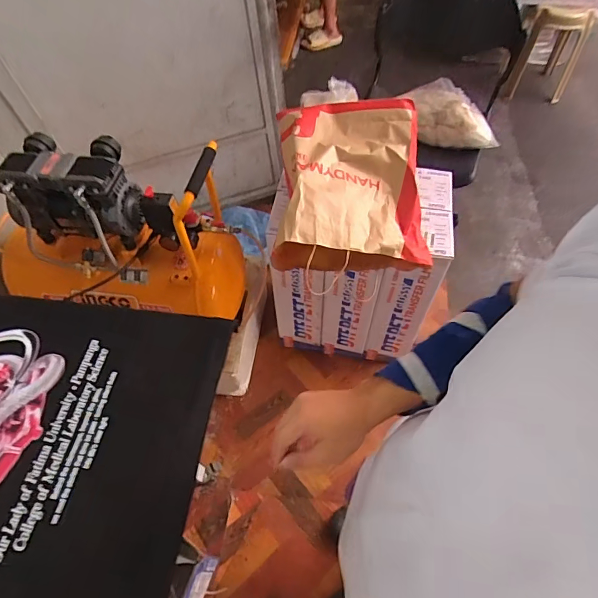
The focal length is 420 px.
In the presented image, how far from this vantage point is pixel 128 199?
103.4 centimetres

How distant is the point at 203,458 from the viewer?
139.0 cm

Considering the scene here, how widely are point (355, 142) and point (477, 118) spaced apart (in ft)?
2.156

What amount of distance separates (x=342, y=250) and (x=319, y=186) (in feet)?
0.484

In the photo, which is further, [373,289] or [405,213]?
[373,289]

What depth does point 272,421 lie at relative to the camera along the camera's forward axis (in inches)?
56.57

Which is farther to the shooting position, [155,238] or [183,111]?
[183,111]

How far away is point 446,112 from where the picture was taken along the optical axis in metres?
1.350

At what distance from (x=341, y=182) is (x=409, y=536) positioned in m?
0.726

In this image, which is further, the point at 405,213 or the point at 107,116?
the point at 107,116

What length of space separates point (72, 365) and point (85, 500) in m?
0.182

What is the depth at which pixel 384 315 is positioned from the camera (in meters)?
1.274

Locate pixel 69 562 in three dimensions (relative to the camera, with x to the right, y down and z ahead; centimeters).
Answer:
(-25.2, 29.1, 46.9)

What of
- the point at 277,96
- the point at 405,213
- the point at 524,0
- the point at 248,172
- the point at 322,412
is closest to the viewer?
the point at 322,412

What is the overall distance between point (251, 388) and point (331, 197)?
34.26 inches

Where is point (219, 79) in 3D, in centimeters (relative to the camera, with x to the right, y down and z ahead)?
(-28.1, -78.2, 149.9)

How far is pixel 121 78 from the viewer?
138.1cm

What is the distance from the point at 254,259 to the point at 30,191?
27.65 inches

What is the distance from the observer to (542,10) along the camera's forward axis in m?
2.021

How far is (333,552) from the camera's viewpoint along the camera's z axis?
1.277 meters

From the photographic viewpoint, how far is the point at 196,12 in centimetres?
127.0

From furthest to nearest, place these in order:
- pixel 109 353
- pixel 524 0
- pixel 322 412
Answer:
pixel 524 0 → pixel 109 353 → pixel 322 412

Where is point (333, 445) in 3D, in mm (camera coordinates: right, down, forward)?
(40, 167, 472)
